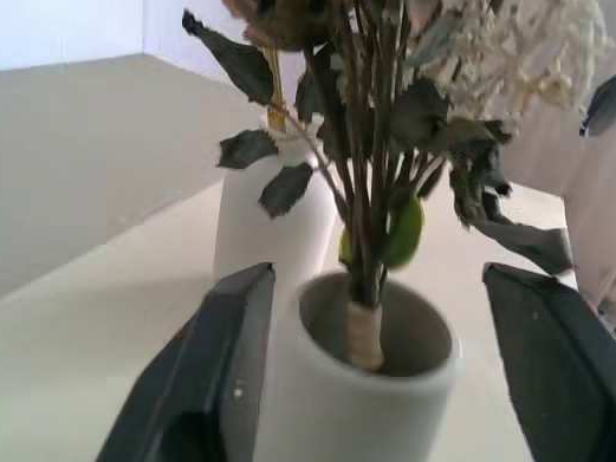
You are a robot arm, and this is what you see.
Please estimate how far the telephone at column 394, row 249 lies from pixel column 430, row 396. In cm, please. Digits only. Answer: Can't see any telephone.
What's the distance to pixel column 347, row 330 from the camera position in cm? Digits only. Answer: 17.0
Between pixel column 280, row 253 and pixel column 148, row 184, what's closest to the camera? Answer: pixel column 280, row 253
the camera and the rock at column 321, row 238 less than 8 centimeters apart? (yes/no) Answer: No rock in view.
